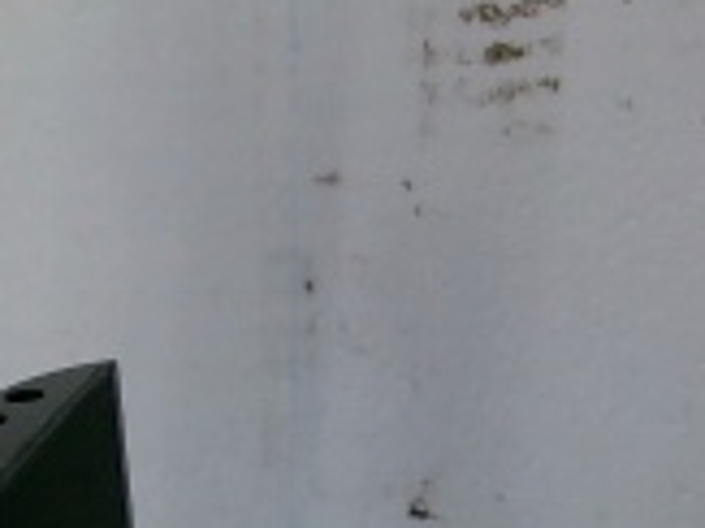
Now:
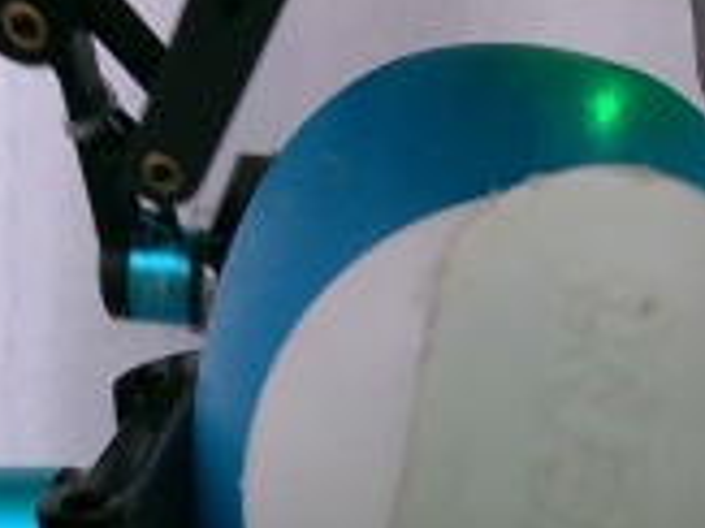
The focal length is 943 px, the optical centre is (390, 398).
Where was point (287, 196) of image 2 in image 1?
moved
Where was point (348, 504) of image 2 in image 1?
out of view
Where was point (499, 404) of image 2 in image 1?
out of view
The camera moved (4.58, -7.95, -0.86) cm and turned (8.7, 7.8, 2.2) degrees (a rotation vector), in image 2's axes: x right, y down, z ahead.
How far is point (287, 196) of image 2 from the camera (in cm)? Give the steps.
Match in image 1: it moved, so can't triangulate
Depth ≈ 8.2 cm
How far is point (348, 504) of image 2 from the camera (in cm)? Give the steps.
Match in image 1: out of view, so can't triangulate
Depth ≈ 6.3 cm
